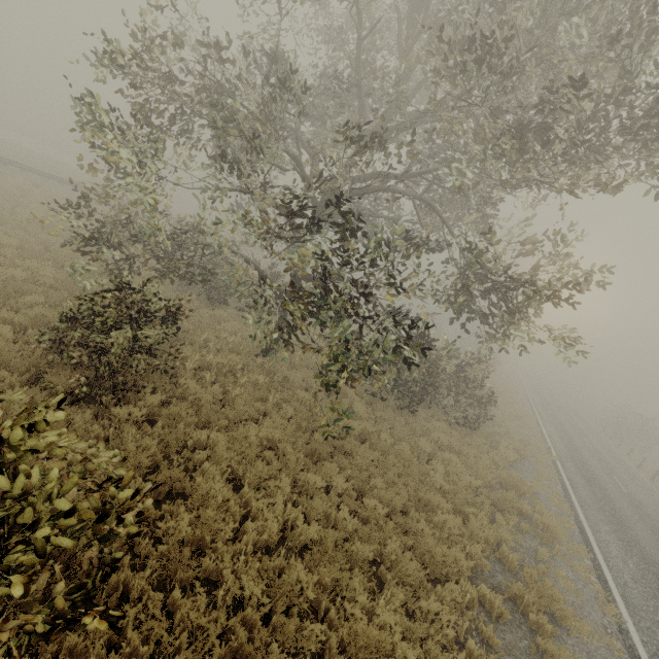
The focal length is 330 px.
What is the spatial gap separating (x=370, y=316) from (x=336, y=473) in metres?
4.27

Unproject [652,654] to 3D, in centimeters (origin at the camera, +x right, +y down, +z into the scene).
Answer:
(710, 714, 724)

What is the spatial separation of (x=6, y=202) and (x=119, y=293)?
1628cm

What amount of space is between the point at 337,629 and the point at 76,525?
4.46m

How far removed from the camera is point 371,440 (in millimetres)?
10570

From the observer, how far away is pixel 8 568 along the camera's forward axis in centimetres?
212

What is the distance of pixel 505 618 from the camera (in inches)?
250

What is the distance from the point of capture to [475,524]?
27.2ft

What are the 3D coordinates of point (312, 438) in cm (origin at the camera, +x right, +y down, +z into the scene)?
(-47, 298, 904)

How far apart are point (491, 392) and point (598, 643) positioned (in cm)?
903

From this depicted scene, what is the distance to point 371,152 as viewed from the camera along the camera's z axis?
7094 millimetres

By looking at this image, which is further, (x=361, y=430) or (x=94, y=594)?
(x=361, y=430)

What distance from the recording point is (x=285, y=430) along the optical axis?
8.72 metres

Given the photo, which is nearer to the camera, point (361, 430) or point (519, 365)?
point (361, 430)

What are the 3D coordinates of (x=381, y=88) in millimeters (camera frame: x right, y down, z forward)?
(1408, -6538, 8922)

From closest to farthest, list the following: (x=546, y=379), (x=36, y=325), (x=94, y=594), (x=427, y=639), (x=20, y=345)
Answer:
(x=94, y=594) < (x=427, y=639) < (x=20, y=345) < (x=36, y=325) < (x=546, y=379)

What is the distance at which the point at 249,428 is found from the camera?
807 centimetres

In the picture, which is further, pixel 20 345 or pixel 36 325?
pixel 36 325

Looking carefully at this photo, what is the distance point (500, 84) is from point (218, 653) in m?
11.3

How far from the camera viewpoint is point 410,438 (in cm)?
1155

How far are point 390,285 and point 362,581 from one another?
5.30 metres

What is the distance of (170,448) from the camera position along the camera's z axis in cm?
679

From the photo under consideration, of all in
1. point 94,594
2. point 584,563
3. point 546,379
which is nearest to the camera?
point 94,594
